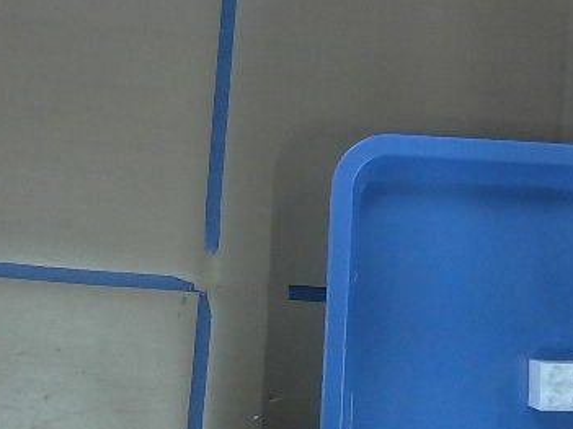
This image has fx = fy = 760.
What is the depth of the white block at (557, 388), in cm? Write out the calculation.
True span ~ 3.1 cm
Endpoints: (557, 362), (557, 410)
Span in the image = 410 - 362 = 48 px
Depth = focal length * true span / span in the image = 760 * 3.1 / 48 = 49.1 cm
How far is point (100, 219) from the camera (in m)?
0.52
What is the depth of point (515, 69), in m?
0.53
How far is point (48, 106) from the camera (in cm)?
52.3
